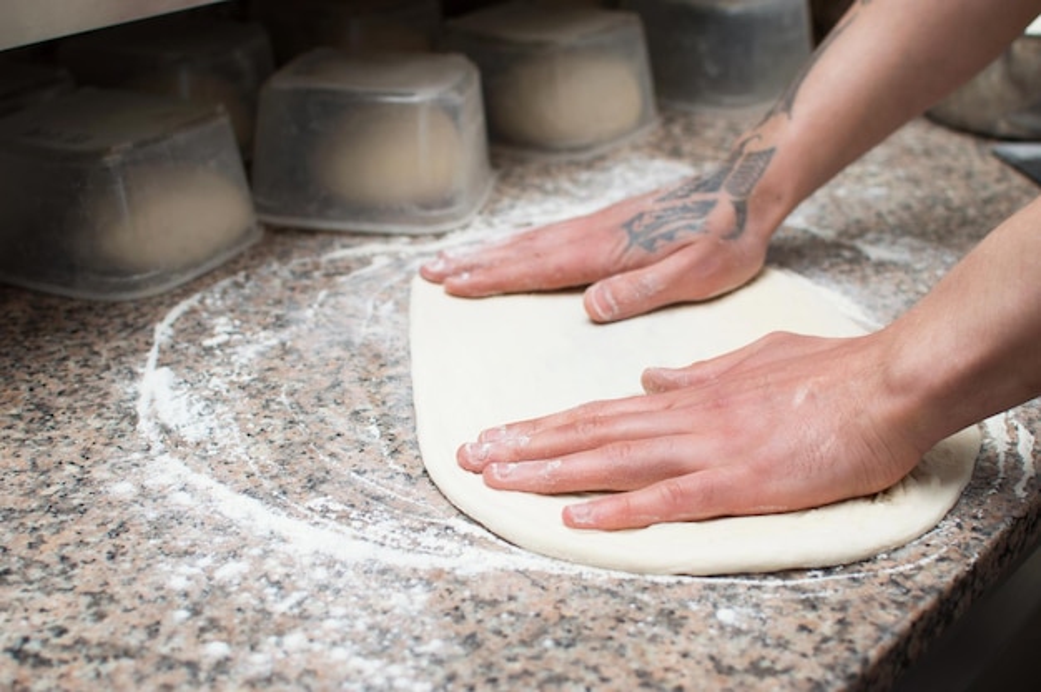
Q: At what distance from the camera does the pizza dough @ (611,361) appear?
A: 773 millimetres
